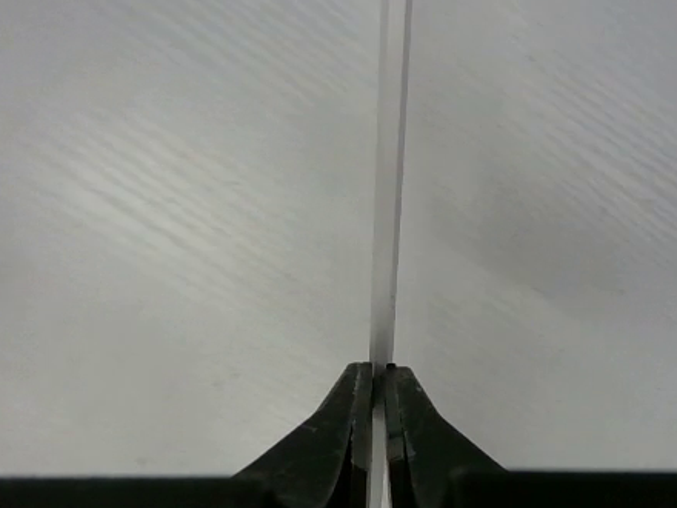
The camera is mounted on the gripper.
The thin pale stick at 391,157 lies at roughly 176 millimetres from the camera.
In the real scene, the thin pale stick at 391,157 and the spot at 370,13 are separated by 39 millimetres, point to point.
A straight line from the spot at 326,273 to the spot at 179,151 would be 58 millimetres long.
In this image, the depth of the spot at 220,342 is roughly 211 millimetres.
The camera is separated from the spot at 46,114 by 186 millimetres.
